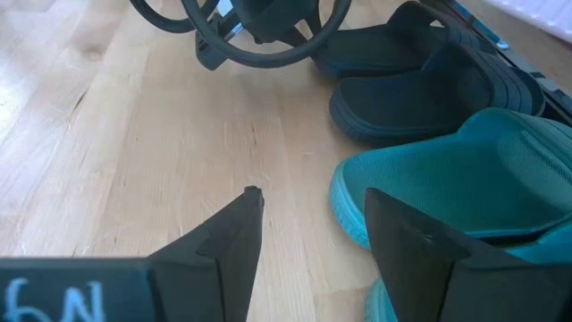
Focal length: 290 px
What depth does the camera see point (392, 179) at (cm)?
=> About 21.5 cm
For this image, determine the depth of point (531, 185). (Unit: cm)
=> About 22.5 cm
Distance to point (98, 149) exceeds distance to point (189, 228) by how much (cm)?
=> About 3.8 cm
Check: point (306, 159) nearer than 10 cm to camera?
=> No
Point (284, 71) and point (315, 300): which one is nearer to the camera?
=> Point (315, 300)
